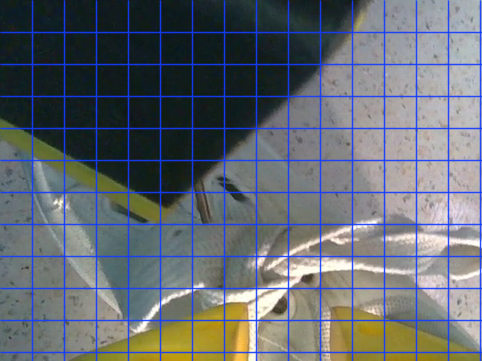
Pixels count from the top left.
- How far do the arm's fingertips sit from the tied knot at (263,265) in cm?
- I estimate 2.4 cm.
